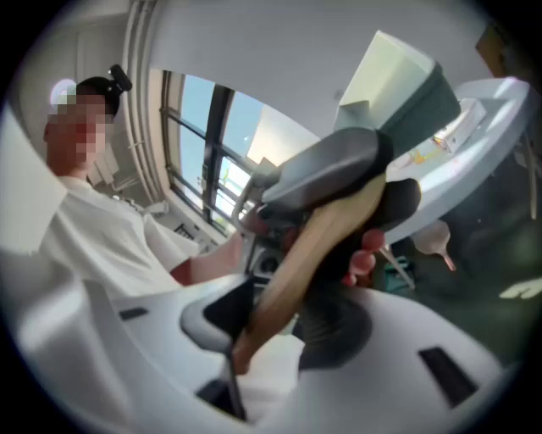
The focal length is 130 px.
- point (223, 220) depth value: 3.14 m
- depth offset point (162, 146) relative to point (299, 137): 1.20 m
- straight-line distance point (269, 136) to point (162, 146): 3.09 m
